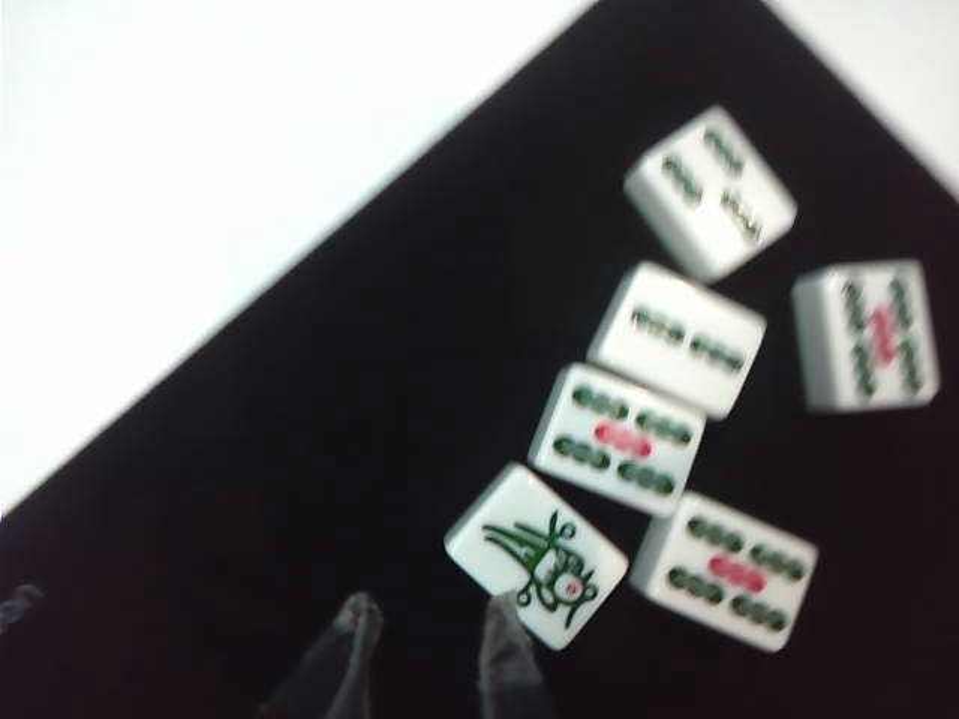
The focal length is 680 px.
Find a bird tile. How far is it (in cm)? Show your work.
Pixel: (537, 556)
Endpoints: (476, 503), (597, 610)
Apparent size = √((597 − 476)² + (610 − 503)²) = 162 px
True size ≈ 4.6 cm
Depth = focal length × true size ÷ apparent size = 680 × 4.6 ÷ 162 = 19.3 cm
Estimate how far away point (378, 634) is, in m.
0.21
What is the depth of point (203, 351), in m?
0.21
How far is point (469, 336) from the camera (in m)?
0.22
